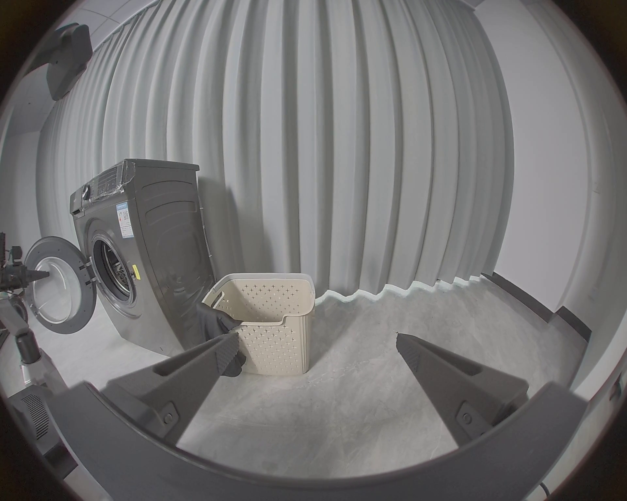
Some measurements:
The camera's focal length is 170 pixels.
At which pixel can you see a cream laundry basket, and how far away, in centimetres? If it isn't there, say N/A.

column 286, row 290, 71.3 centimeters

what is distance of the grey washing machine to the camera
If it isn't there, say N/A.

48.6 centimeters

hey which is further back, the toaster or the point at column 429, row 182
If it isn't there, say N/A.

N/A

